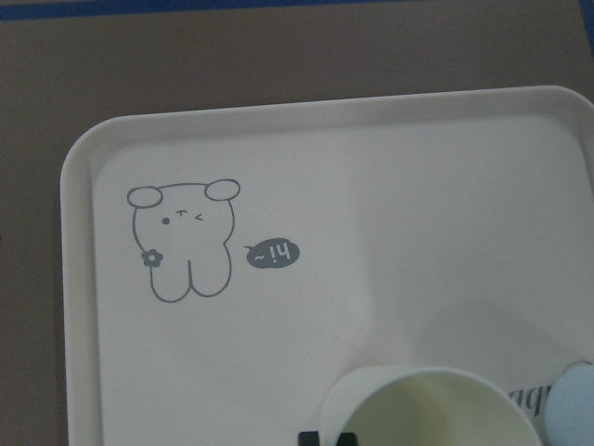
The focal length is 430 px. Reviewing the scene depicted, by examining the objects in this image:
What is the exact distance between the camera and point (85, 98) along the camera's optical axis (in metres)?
0.241

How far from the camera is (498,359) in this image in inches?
9.22

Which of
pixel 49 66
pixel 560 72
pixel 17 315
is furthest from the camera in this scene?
pixel 560 72

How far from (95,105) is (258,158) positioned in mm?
96

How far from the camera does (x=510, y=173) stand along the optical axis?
255 mm

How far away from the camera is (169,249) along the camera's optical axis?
0.230 m

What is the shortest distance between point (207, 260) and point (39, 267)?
86 mm

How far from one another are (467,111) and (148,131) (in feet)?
0.609

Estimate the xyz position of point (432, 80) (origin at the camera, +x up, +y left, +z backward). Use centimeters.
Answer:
(8.8, -8.2, -26.2)

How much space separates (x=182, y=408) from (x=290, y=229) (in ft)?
0.349

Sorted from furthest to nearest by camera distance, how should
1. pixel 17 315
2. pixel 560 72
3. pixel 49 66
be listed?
pixel 560 72 → pixel 49 66 → pixel 17 315

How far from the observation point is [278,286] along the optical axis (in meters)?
0.232

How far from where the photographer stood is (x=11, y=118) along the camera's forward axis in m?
0.235

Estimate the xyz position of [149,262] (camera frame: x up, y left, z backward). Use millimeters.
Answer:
(-19, 78, -228)

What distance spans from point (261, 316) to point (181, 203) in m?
0.074

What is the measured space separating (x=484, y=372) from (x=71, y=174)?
24.2 centimetres

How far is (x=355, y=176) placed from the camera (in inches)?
9.71

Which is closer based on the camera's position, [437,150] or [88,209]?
[88,209]

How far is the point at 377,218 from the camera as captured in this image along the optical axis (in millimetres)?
243

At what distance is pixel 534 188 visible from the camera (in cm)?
25.5

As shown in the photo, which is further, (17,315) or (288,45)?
(288,45)

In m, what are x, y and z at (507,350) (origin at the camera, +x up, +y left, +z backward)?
(-0.068, -0.115, -0.236)

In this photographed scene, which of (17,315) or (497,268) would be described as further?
(497,268)
